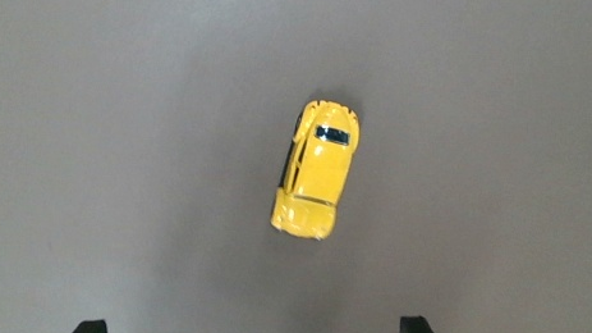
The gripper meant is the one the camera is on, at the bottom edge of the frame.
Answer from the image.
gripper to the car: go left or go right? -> right
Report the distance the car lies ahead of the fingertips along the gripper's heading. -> 20.7 centimetres
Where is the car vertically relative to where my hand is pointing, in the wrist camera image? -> up by 1.9 centimetres
